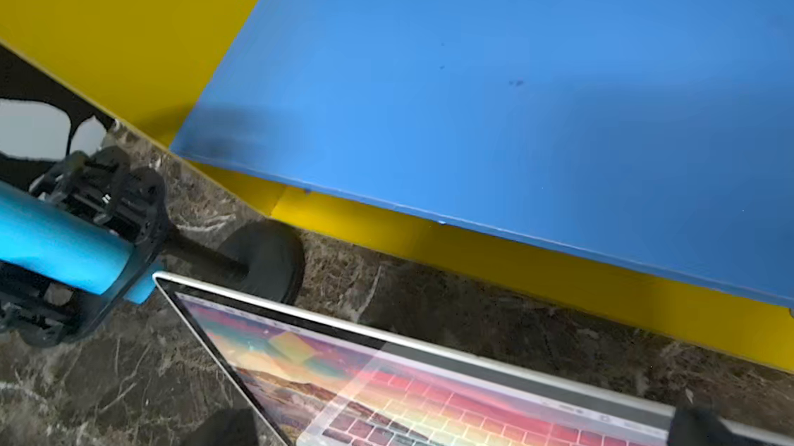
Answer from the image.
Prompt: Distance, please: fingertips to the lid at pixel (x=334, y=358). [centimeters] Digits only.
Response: 15.5

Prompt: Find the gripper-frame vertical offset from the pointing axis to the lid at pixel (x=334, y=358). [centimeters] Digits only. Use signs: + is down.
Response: 9.9

